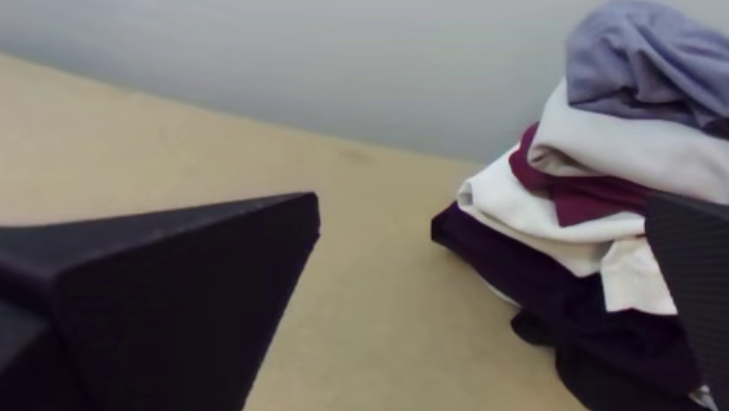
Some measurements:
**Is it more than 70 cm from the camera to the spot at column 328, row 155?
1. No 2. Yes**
1. No

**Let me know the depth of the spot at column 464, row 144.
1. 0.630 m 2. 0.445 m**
1. 0.630 m

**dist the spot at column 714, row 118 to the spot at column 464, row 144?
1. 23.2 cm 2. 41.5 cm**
2. 41.5 cm

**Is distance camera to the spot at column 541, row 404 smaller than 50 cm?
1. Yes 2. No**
1. Yes

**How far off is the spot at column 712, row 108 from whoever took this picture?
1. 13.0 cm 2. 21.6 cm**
2. 21.6 cm

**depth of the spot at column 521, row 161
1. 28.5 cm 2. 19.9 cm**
1. 28.5 cm

